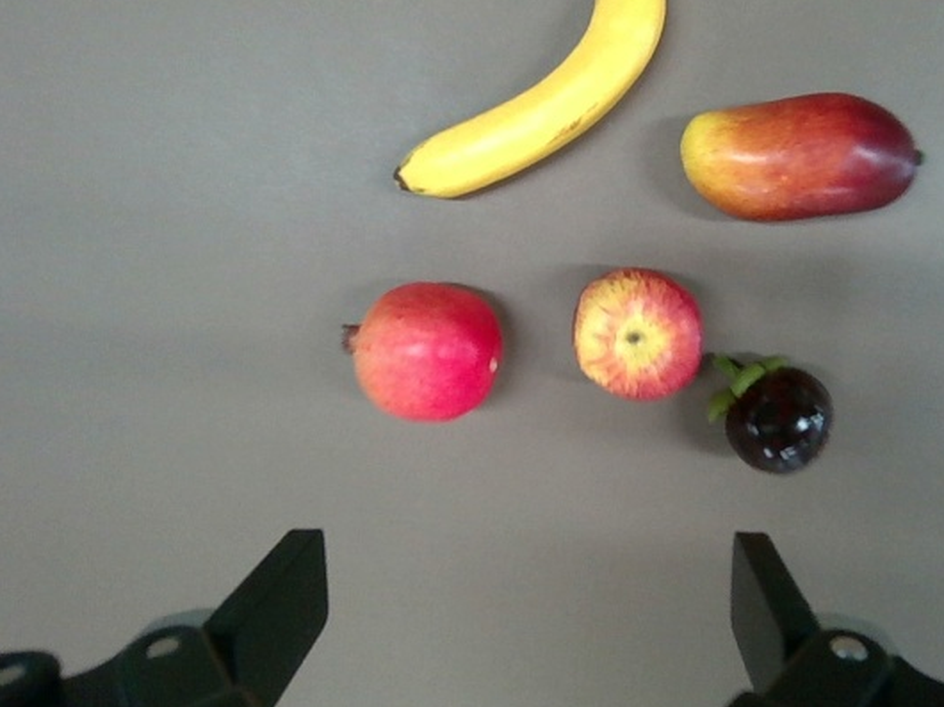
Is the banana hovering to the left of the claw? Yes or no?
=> Yes
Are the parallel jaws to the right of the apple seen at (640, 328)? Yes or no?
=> No
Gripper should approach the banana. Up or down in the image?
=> Up
